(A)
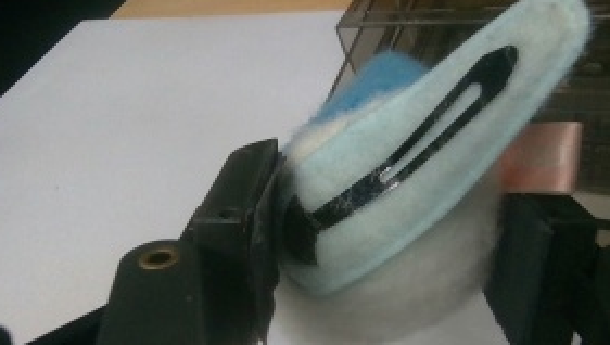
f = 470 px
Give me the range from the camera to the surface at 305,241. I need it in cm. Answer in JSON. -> {"estimate_cm": 8.8}
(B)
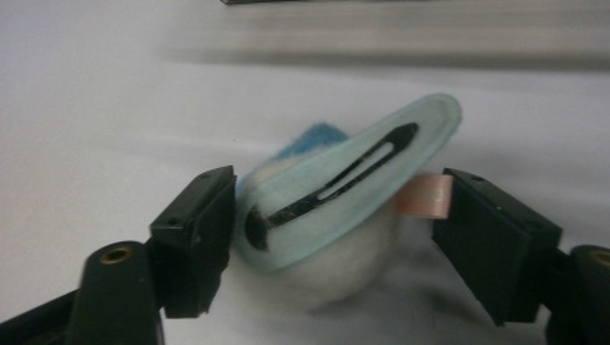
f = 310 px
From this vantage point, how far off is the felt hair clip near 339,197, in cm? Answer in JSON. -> {"estimate_cm": 8.1}
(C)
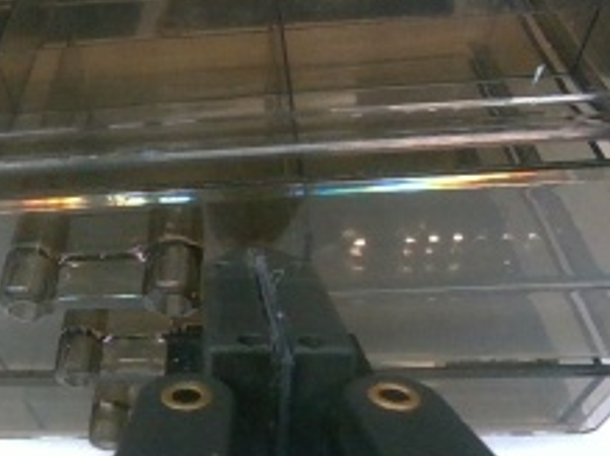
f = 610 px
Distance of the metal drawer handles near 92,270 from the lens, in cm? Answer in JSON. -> {"estimate_cm": 9.2}
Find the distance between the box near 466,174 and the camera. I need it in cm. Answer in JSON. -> {"estimate_cm": 9.9}
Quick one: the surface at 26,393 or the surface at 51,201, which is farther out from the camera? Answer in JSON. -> {"estimate": "surface at 26,393"}
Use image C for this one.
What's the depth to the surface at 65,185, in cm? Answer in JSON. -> {"estimate_cm": 8.7}
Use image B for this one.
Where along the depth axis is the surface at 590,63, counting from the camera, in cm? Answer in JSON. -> {"estimate_cm": 11.9}
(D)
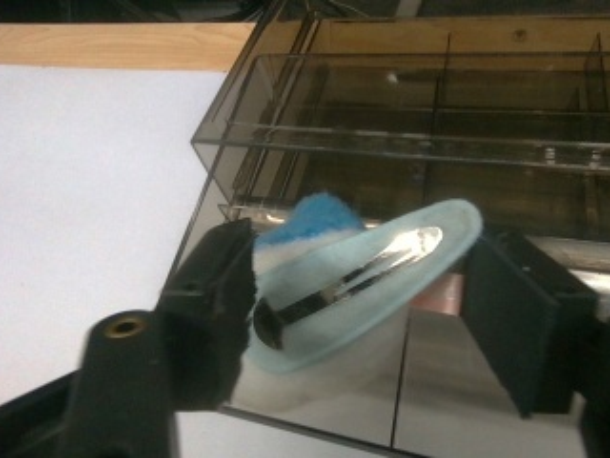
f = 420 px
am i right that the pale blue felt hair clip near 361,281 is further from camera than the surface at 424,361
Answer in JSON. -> {"estimate": false}
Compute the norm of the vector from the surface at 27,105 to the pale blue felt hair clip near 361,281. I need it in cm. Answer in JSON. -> {"estimate_cm": 39.9}
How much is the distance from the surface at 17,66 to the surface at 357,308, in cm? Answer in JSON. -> {"estimate_cm": 47.2}
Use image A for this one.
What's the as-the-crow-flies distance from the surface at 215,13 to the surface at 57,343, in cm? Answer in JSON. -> {"estimate_cm": 52.4}
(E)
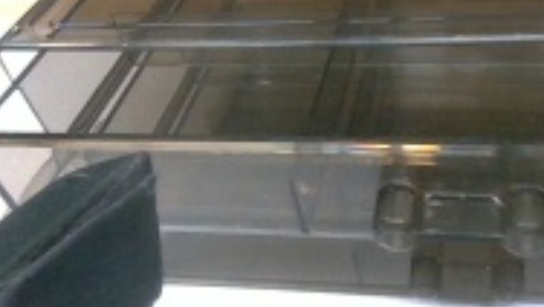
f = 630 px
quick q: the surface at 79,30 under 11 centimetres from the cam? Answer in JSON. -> {"estimate": false}
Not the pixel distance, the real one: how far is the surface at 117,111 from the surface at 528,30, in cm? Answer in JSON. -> {"estimate_cm": 11.1}
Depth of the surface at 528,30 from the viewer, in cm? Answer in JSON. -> {"estimate_cm": 13.0}
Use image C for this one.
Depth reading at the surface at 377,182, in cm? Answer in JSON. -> {"estimate_cm": 9.0}
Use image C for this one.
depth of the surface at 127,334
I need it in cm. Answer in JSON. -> {"estimate_cm": 11.6}
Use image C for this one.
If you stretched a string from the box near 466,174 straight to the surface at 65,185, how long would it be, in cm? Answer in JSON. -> {"estimate_cm": 6.1}
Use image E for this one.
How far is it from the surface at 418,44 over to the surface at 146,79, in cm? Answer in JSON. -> {"estimate_cm": 7.7}
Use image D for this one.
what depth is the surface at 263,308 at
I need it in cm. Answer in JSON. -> {"estimate_cm": 9.8}
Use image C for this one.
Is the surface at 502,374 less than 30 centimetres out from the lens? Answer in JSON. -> {"estimate": true}
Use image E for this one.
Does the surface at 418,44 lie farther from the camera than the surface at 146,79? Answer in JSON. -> {"estimate": false}
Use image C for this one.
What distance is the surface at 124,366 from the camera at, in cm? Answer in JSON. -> {"estimate_cm": 11.8}
